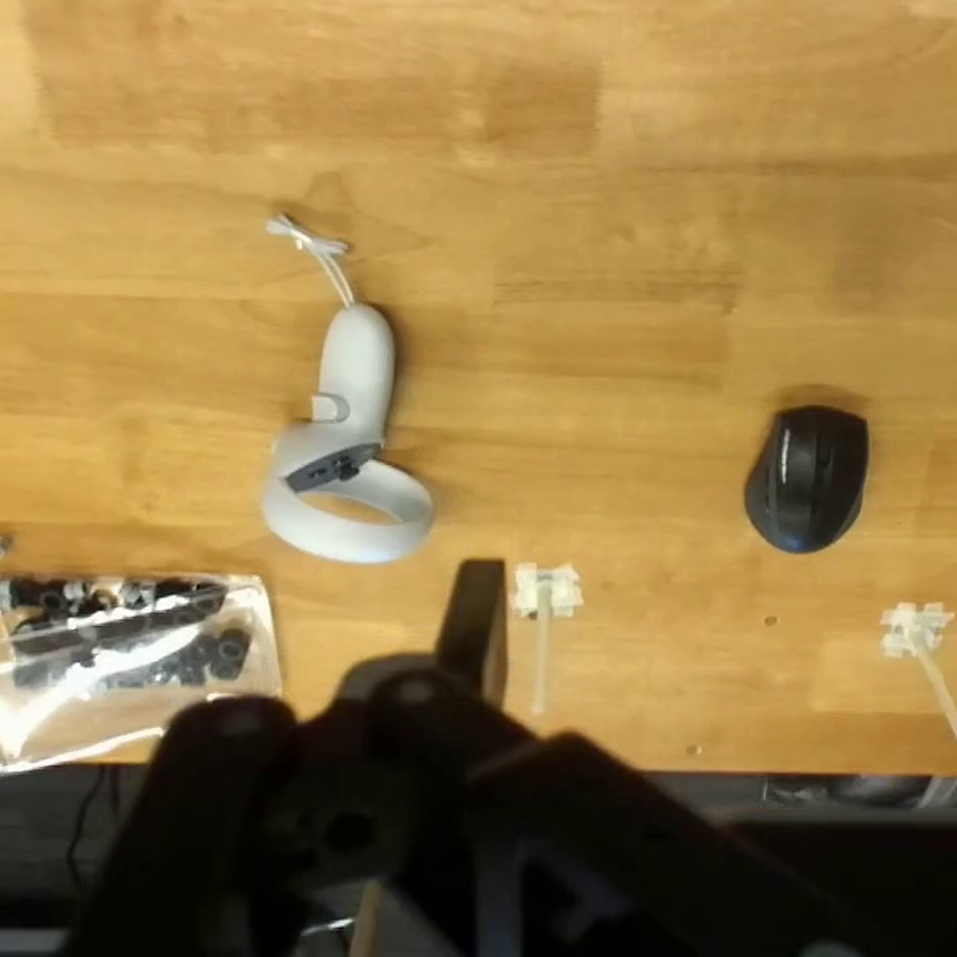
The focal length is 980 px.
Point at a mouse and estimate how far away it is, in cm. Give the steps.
Position in the image: (807, 481)
Endpoints: (794, 553), (818, 404)
Apparent size = √((818 - 794)² + (553 - 404)²) = 151 px
Physical size ≈ 9.2 cm
Distance from the camera = focal length · physical size / apparent size = 980 · 9.2 / 151 = 59.7 cm
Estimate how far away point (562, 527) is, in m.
0.619
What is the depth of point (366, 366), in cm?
53.2
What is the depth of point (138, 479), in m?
0.600
